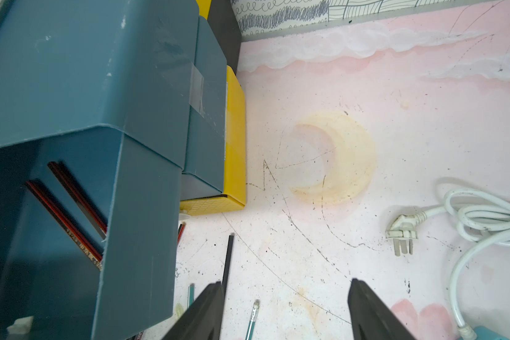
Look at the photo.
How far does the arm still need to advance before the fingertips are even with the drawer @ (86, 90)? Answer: 8.2 cm.
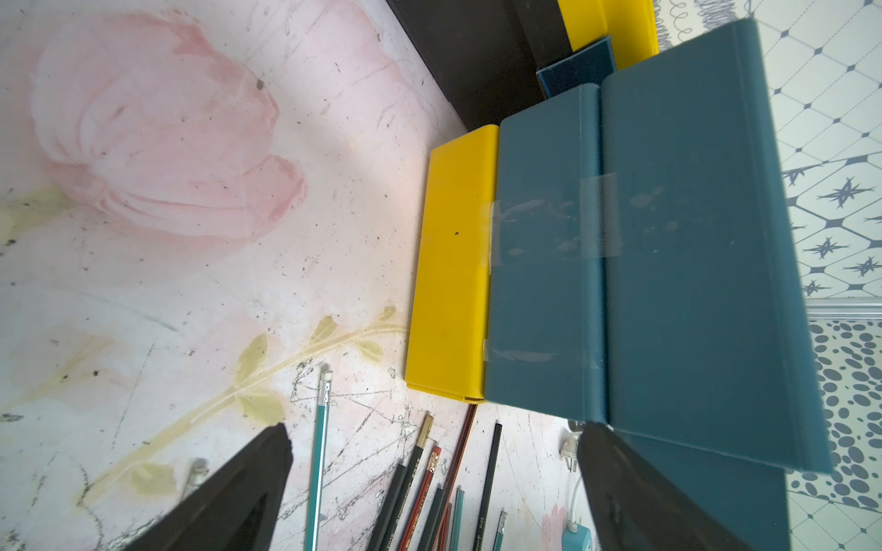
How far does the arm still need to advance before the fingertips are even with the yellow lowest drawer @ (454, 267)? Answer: 15.4 cm.
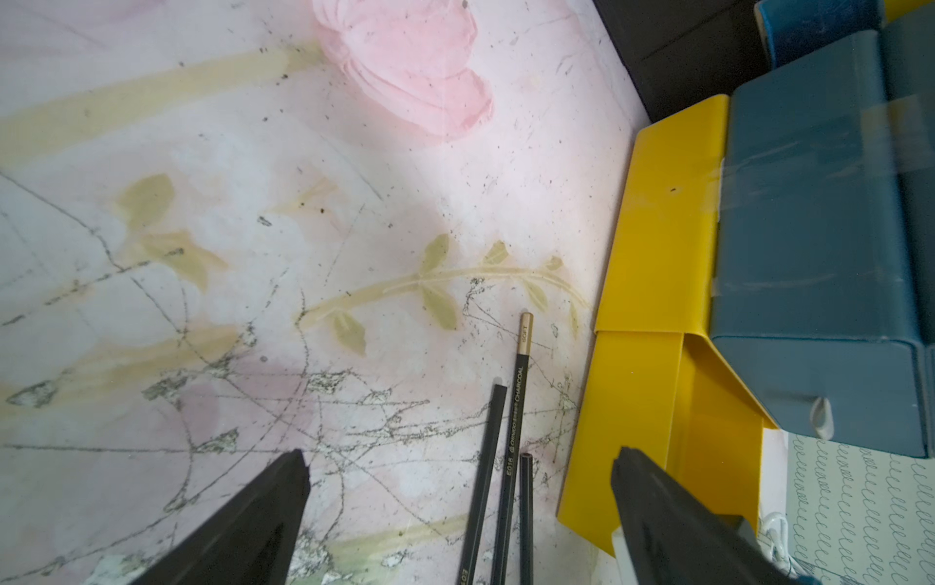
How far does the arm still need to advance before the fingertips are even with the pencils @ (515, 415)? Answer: 8.0 cm.
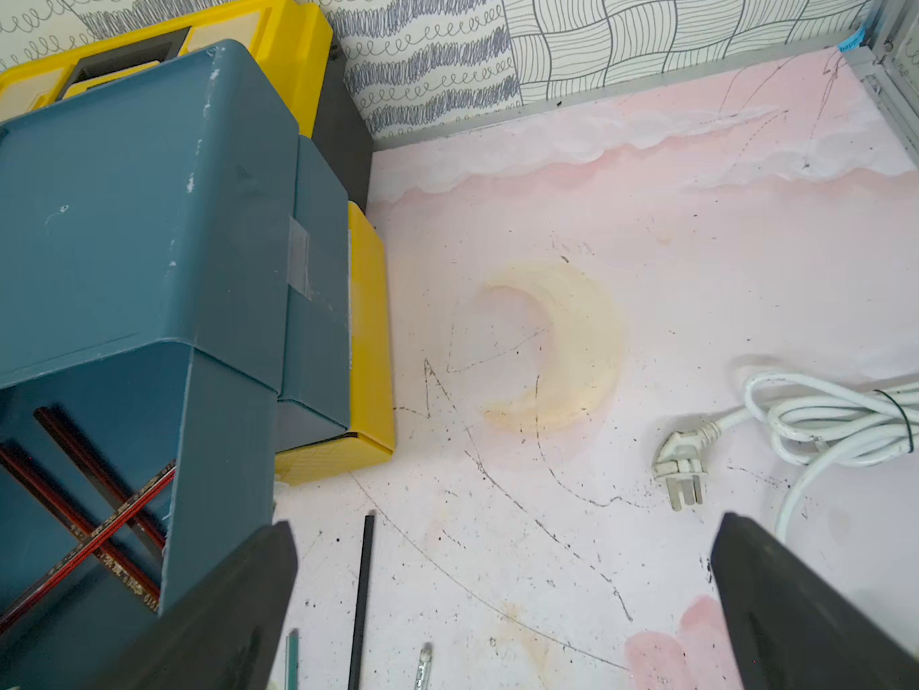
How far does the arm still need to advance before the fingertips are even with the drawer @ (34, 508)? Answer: 10.2 cm.
